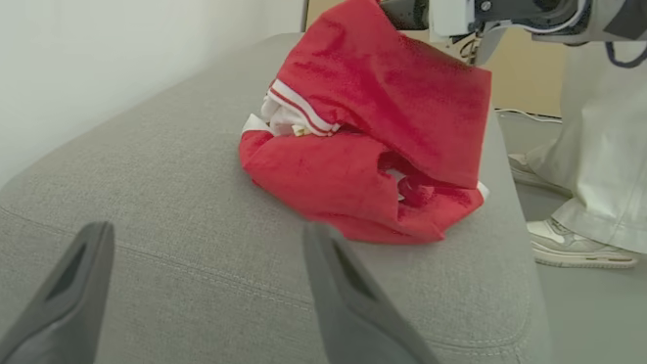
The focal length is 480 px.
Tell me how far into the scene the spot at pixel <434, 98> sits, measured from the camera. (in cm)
roughly 39.0 centimeters
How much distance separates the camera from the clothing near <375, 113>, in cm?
roughly 39.6 centimeters
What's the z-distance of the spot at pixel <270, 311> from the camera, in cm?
roughly 38.0 centimeters
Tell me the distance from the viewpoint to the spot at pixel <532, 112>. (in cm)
roughly 170.6 centimeters
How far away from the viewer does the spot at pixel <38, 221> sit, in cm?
roughly 41.9 centimeters
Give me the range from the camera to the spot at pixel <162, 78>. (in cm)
roughly 91.2 centimeters
